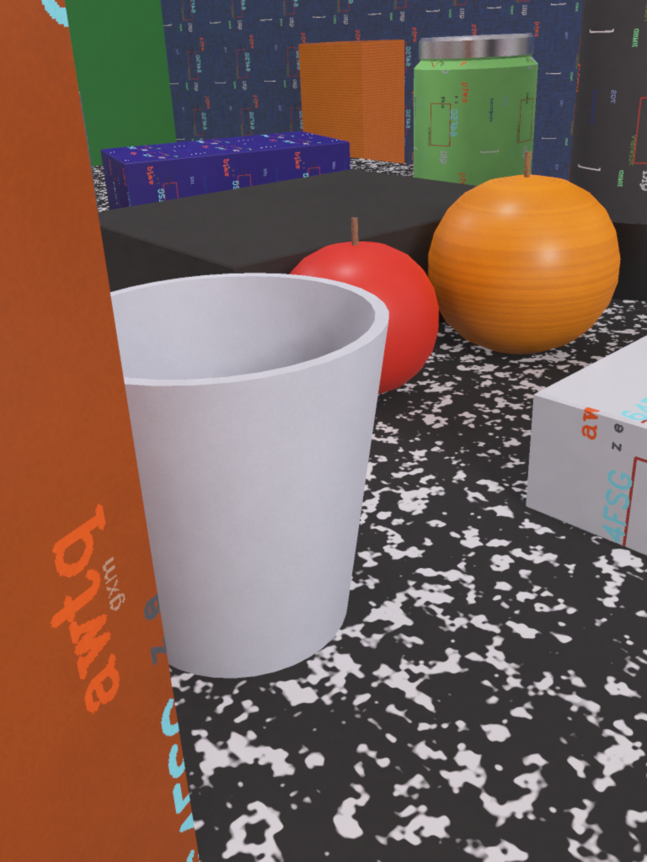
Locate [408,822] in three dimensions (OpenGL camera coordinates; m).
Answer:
(0.016, -0.074, -0.158)

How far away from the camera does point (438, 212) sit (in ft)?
1.339

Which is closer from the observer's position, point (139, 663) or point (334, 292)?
point (139, 663)

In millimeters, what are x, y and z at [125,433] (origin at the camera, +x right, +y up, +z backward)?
(-27, 0, -112)

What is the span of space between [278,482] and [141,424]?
0.029m

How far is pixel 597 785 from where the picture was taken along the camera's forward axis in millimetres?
164

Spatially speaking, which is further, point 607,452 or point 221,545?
point 607,452

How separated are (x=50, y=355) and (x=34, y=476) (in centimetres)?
1.5

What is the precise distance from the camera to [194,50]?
3961 millimetres

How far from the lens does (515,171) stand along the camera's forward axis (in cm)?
61.3

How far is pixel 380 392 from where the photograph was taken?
0.325m

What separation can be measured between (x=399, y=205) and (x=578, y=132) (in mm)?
104

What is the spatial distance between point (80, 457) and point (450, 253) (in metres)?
0.270

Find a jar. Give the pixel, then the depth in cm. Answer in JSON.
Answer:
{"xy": [473, 107], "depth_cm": 58.6}

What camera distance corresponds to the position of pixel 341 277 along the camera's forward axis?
304 mm

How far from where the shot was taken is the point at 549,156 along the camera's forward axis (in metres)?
3.612

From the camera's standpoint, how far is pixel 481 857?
15.1 cm

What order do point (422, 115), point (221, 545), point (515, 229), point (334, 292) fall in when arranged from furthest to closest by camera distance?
point (422, 115)
point (515, 229)
point (334, 292)
point (221, 545)
